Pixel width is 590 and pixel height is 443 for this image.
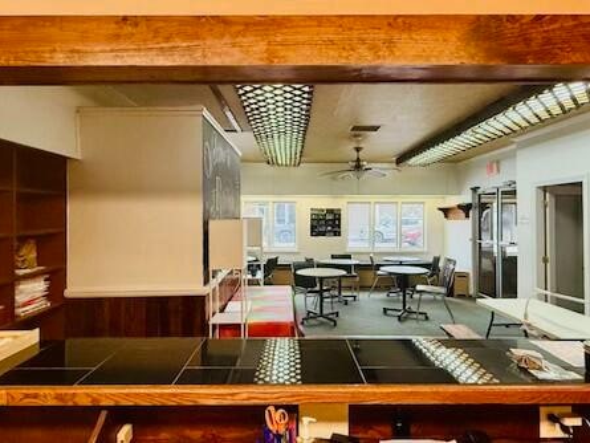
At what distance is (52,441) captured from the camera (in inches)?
51.5

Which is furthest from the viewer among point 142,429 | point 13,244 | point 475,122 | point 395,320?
point 395,320

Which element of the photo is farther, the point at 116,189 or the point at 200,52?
the point at 116,189

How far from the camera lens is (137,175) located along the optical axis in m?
3.46

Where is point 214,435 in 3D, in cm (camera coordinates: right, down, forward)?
(-25, 65, 134)

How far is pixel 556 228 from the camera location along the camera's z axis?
217 inches

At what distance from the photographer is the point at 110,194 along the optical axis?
3.45m

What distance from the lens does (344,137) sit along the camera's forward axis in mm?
5963

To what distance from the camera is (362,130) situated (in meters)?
5.51

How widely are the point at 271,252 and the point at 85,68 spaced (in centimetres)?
829

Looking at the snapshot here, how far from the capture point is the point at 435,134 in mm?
5855

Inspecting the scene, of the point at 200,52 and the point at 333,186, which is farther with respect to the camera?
the point at 333,186

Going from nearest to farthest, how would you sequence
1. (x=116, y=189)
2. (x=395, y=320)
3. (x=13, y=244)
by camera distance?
(x=13, y=244), (x=116, y=189), (x=395, y=320)

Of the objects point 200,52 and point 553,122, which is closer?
point 200,52

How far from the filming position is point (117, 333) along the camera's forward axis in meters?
3.44

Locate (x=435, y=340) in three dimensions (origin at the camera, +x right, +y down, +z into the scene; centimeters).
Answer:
(57, 48, 184)

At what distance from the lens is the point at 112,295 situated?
135 inches

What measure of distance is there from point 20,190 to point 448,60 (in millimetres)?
2896

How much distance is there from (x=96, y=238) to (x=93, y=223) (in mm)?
119

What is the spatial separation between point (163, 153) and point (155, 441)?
8.27ft

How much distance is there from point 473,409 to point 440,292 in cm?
584

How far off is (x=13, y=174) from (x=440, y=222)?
8.33 m

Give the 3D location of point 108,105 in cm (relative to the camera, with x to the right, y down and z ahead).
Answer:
(-169, -104, 391)
